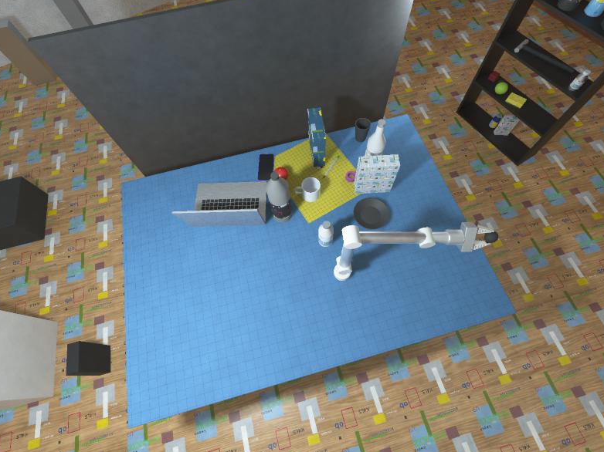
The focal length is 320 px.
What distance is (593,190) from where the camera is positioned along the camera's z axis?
2.204 m

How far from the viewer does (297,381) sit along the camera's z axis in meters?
1.787

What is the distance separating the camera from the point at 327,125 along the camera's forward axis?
1941 mm

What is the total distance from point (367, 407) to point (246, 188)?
1.317 m

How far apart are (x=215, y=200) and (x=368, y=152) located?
725mm

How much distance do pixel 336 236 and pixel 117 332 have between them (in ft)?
4.913

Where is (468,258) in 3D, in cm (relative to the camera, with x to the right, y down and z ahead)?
(69.0, 13.5, 132.8)

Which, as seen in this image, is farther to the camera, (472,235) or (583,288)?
(583,288)

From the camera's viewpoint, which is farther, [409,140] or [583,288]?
[583,288]

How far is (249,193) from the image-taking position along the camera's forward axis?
4.892 ft

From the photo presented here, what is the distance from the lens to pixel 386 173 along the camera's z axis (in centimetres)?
133.5

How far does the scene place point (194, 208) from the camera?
1.472 meters

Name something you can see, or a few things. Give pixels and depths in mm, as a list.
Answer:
- box [317, 136]: 1367 mm
- cup [363, 125]: 1572 mm
- phone [265, 166]: 1556 mm
- plate [371, 213]: 1431 mm

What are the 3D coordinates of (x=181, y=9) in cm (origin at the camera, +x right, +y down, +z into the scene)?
(-44.8, -80.4, 118.5)

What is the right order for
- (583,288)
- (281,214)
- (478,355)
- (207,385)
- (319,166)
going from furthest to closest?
1. (583,288)
2. (478,355)
3. (319,166)
4. (281,214)
5. (207,385)

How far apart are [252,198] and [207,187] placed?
232 mm

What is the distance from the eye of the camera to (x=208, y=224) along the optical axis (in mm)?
1401

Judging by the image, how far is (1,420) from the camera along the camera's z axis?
1770mm
